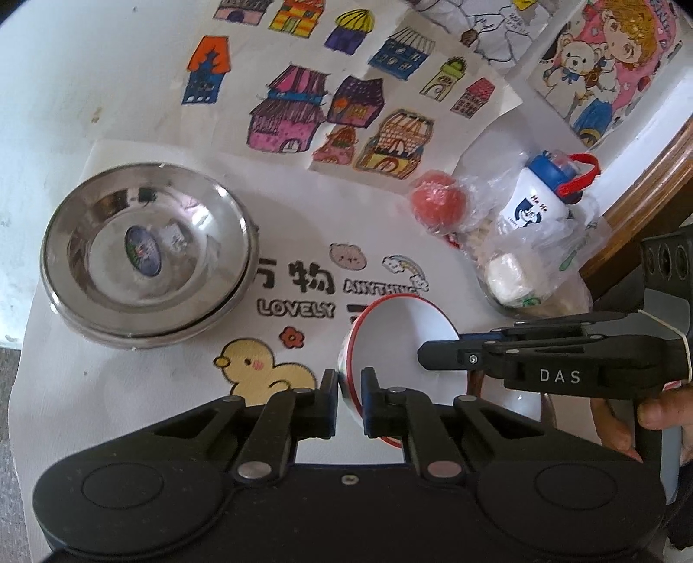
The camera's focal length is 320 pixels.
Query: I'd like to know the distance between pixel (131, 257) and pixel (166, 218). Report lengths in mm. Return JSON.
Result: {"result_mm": 48}
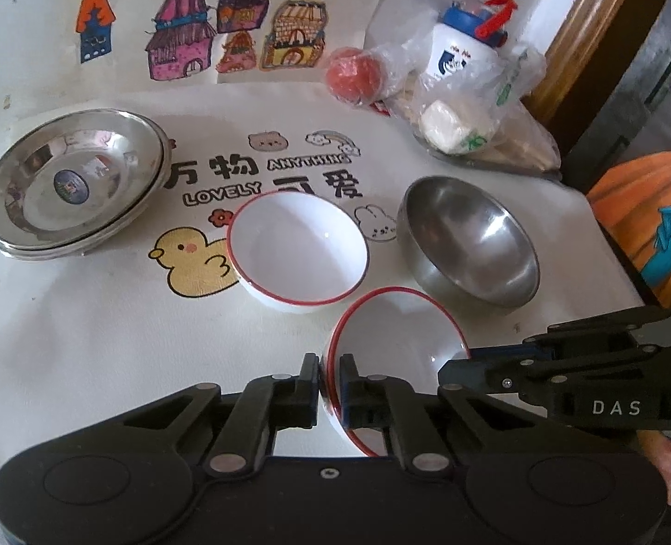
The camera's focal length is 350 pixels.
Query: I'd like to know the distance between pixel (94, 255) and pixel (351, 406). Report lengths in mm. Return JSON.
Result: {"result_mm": 202}
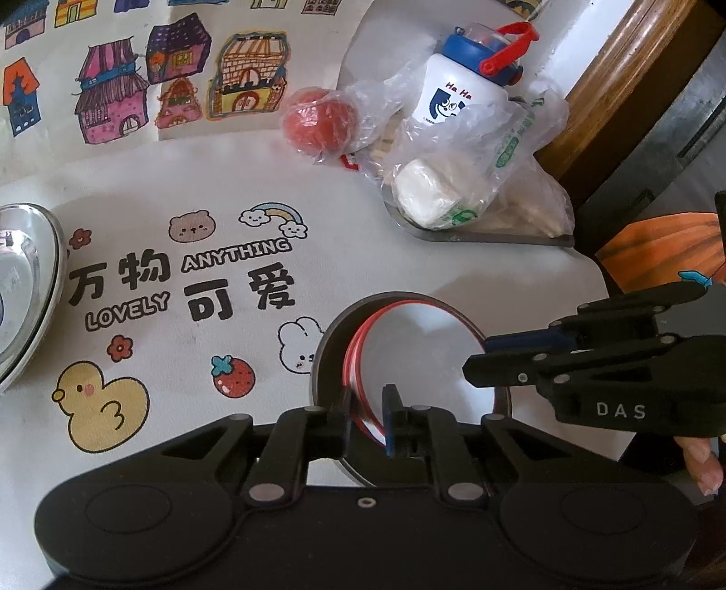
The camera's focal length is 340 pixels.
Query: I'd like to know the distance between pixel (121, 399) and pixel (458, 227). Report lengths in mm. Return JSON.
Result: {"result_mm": 318}
